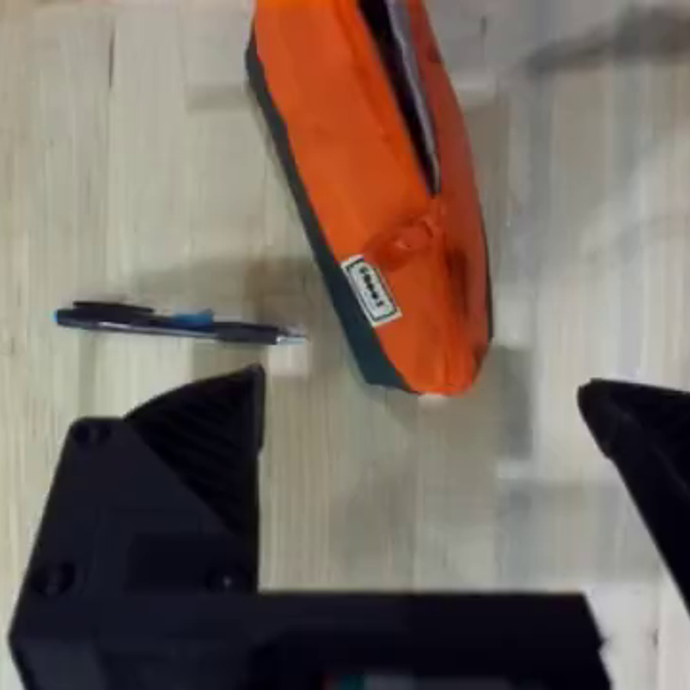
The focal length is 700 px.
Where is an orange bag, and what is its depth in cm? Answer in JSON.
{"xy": [351, 85], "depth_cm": 30.9}
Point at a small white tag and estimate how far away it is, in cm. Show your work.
Location: (368, 280)
Edges: (354, 256), (387, 321)
Size in pixels = sqrt((387 - 354)^2 + (321 - 256)^2) = 73 px
True size ≈ 3.7 cm
Distance = focal length * true size / size in pixels = 700 * 3.7 / 73 = 35.5 cm
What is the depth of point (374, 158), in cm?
31.0
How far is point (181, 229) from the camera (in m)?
0.403
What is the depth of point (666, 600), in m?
0.392
